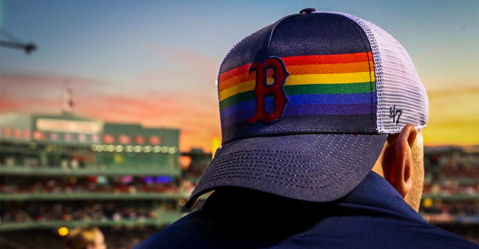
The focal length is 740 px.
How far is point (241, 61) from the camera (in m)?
0.74
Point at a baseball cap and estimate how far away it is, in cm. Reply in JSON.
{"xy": [311, 106], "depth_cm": 68.5}
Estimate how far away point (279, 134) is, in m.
0.69
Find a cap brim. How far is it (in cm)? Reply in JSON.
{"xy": [294, 165], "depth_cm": 65.8}
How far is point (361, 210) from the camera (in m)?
0.62
